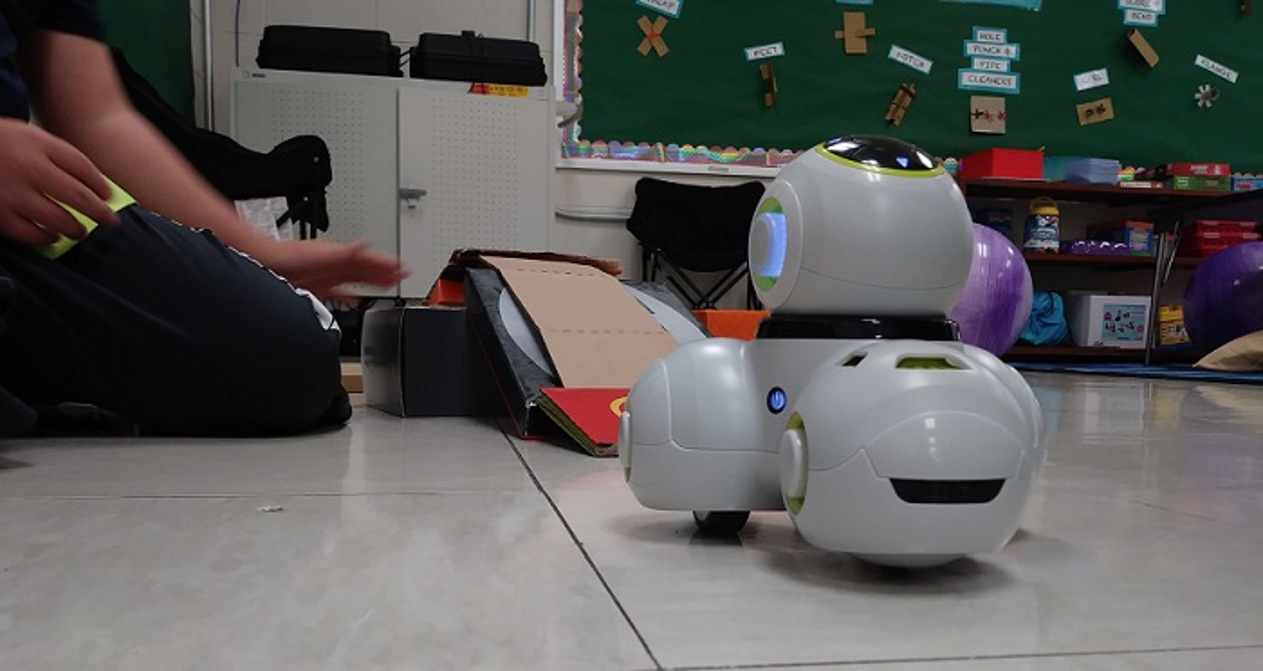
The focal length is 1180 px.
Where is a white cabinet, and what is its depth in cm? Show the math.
Location: (414, 159)
Endpoints: (233, 101), (551, 206)
Apparent span = sqrt((551 - 233)^2 + (206 - 101)^2) = 335 px
Physical span: about 98.1 cm
Depth = focal length * physical span / apparent span = 1180 * 98.1 / 335 = 345.5 cm
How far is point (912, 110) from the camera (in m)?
4.20
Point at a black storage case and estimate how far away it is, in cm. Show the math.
Location: (329, 51)
Endpoints: (258, 45), (399, 56)
Apparent span = sqrt((399 - 258)^2 + (56 - 45)^2) = 141 px
Physical span: about 41.0 cm
Depth = focal length * physical span / apparent span = 1180 * 41.0 / 141 = 343.1 cm
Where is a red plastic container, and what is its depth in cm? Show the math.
Location: (1002, 165)
Endpoints: (960, 166), (1041, 163)
Apparent span = sqrt((1041 - 960)^2 + (166 - 163)^2) = 81 px
Physical span: about 28.0 cm
Depth = focal length * physical span / apparent span = 1180 * 28.0 / 81 = 407.9 cm
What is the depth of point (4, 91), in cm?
166.4
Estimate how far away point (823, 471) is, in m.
1.24
